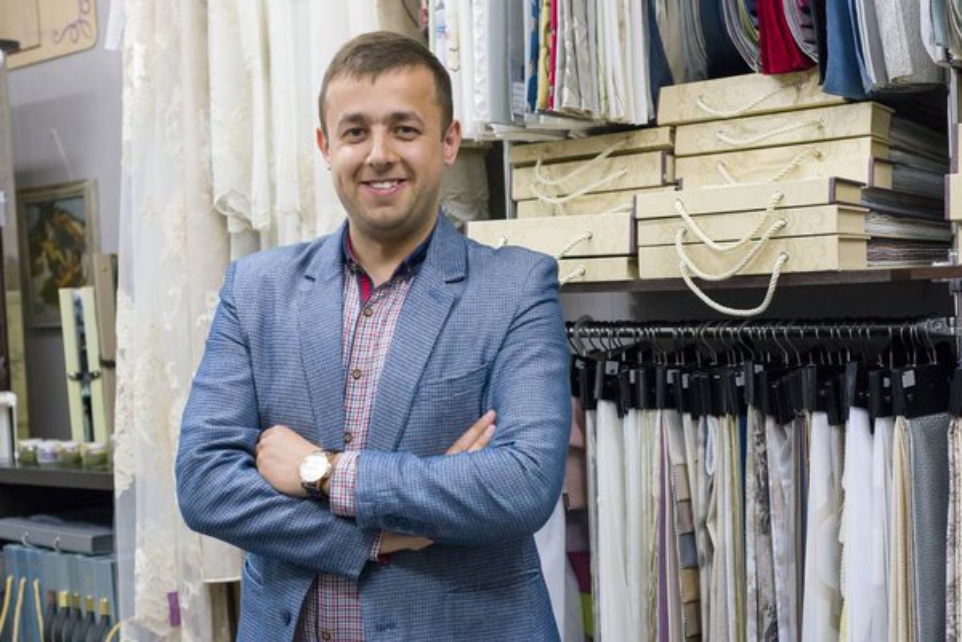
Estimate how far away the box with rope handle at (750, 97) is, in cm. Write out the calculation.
Endpoints: (657, 122), (841, 97)
Physical span ≈ 33.2 cm
Apparent span = √((841 − 657)² + (122 − 97)²) = 186 px
Focal length ≈ 1200 px
Depth = focal length × physical span ÷ apparent span = 1200 × 33.2 ÷ 186 = 214.2 cm
